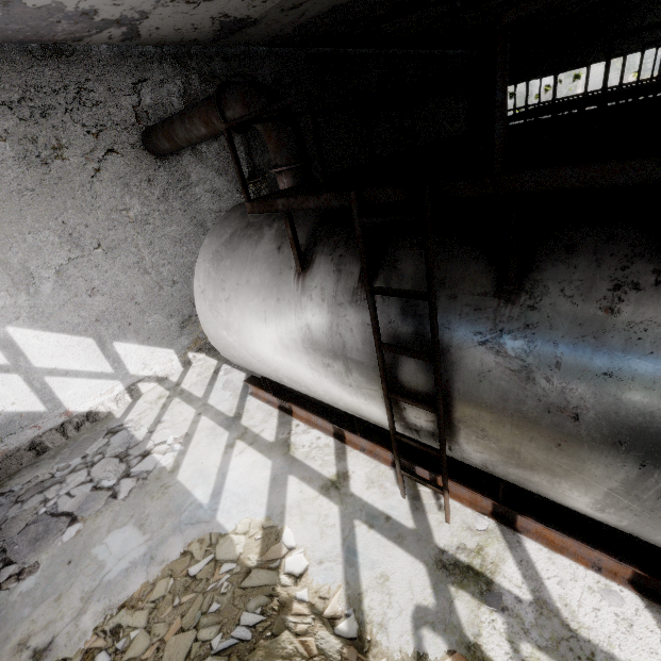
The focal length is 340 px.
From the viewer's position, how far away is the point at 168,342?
8693 millimetres

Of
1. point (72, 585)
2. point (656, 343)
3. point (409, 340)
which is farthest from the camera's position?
point (72, 585)

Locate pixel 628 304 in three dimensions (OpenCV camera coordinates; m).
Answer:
(1.97, -0.17, 2.25)

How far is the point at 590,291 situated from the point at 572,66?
21.2m

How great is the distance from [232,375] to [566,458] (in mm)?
7050

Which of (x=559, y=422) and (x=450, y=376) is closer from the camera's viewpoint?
(x=559, y=422)

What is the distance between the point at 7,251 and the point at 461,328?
25.8ft

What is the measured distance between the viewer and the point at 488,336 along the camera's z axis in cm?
281

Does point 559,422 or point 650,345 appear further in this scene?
point 559,422

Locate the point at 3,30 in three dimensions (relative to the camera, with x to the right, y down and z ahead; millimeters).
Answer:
(-5107, -4696, 5351)

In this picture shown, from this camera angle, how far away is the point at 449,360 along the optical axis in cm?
306

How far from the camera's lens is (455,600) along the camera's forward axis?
355cm

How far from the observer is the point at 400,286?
11.0 feet

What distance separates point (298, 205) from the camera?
3.19m

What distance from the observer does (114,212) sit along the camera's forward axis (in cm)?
733

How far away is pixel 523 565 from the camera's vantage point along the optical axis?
145 inches

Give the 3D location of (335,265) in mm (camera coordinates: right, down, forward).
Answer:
(62, -754, 3942)

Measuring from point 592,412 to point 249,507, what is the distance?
4500 millimetres

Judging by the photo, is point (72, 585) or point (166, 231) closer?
point (72, 585)

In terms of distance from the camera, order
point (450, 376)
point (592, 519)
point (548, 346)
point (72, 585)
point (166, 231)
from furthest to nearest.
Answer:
1. point (166, 231)
2. point (72, 585)
3. point (592, 519)
4. point (450, 376)
5. point (548, 346)

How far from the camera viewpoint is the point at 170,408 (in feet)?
25.1

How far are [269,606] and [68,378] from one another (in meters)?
6.40

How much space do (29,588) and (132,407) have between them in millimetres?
3789
